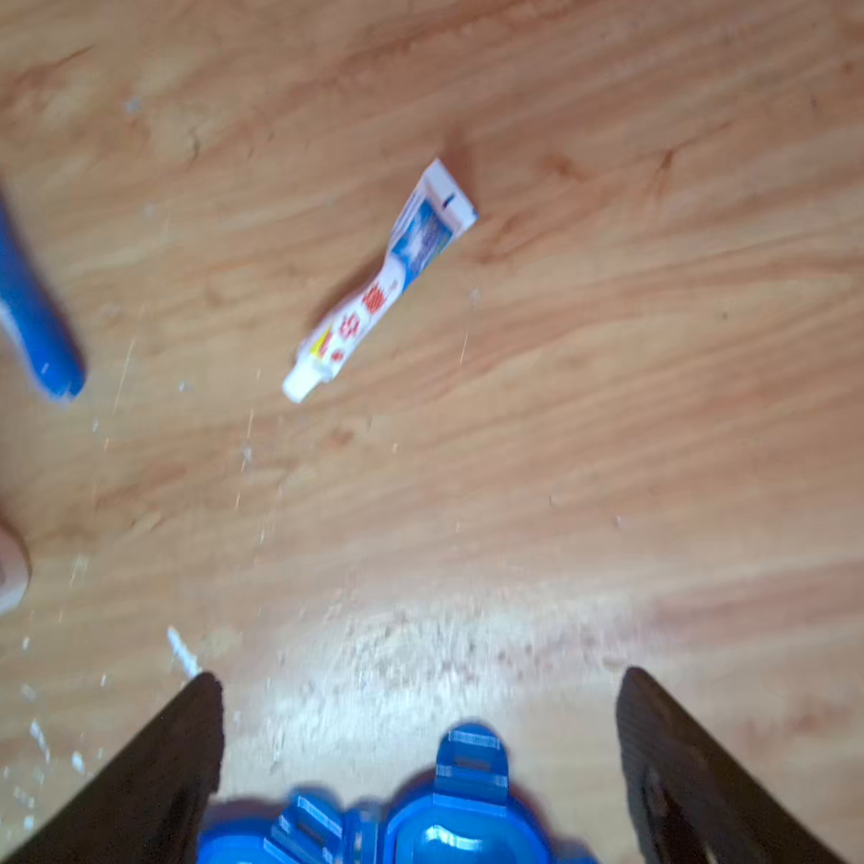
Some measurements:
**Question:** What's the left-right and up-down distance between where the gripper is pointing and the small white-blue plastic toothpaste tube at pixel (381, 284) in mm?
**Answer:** left by 17mm / up by 48mm

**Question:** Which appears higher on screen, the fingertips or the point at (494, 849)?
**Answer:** the fingertips

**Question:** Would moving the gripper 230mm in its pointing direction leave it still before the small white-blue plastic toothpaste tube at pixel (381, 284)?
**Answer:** nope

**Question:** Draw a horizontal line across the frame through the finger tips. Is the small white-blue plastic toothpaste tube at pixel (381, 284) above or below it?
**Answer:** above

